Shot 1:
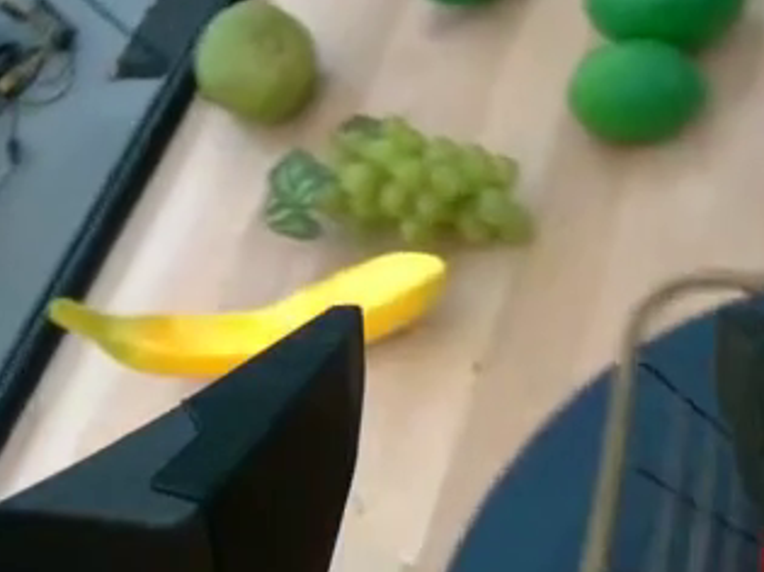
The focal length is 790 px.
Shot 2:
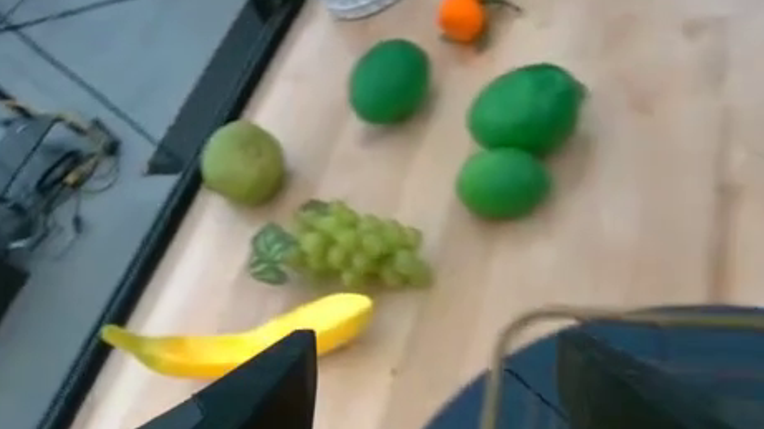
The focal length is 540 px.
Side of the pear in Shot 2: left.
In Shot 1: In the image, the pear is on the left.
